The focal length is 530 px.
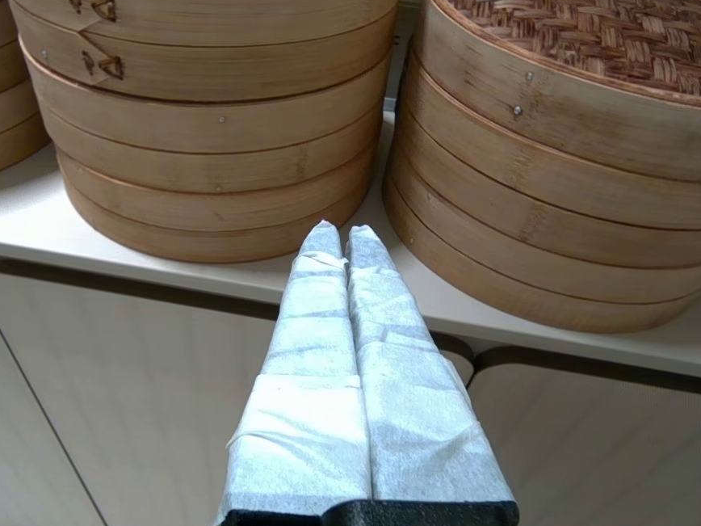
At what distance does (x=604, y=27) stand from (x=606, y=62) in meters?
0.048

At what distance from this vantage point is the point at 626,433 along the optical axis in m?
0.428

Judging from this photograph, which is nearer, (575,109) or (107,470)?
(575,109)

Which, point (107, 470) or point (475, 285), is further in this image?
point (107, 470)

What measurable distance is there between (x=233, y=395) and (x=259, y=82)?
289mm

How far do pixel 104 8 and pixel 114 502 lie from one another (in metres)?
0.730

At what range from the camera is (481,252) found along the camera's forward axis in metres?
0.357

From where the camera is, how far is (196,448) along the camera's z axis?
0.566m

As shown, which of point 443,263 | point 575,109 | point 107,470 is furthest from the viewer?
point 107,470

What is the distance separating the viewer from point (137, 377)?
0.471 m

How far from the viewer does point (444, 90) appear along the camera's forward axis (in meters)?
0.328

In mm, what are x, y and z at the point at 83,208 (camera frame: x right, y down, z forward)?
(-205, -42, 384)

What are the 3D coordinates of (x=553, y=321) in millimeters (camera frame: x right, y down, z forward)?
(135, 39, 369)

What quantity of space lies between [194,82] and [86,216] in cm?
17.0

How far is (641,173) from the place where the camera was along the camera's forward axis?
11.33 inches

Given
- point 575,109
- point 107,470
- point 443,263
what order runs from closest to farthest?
point 575,109 < point 443,263 < point 107,470

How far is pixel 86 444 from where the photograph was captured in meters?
0.604

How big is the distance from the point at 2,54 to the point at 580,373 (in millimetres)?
496

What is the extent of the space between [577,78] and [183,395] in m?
0.405

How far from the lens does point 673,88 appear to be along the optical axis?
0.920ft

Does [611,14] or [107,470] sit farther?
[107,470]

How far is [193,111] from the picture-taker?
0.293m

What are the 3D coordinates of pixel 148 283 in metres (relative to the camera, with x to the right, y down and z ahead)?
(-0.156, 0.016, 0.390)
